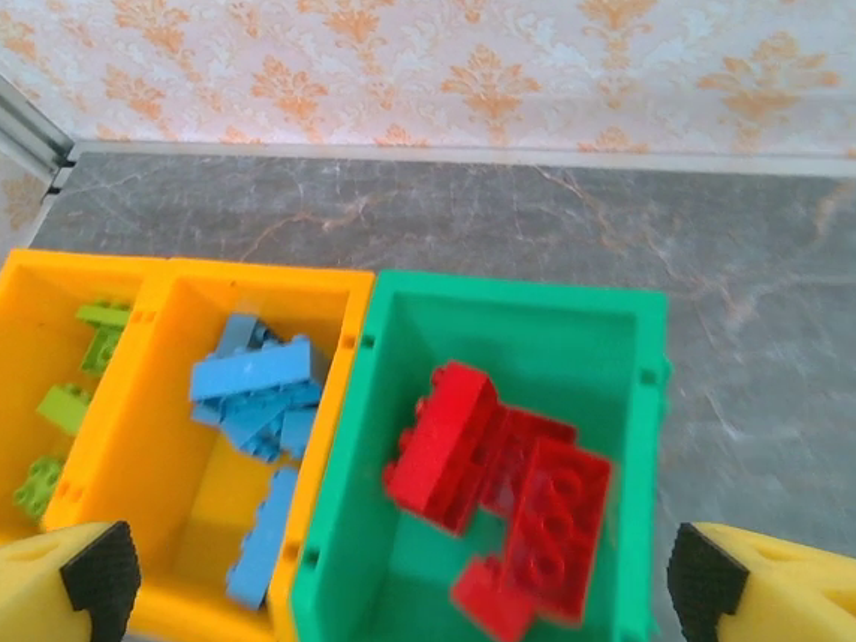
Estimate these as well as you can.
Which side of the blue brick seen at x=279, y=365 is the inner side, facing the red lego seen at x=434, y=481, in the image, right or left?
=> right
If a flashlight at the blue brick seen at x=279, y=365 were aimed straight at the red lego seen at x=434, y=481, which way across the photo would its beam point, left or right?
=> right
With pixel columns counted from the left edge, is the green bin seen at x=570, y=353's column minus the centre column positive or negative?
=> positive
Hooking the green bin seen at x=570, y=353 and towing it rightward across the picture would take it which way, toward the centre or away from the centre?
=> away from the centre
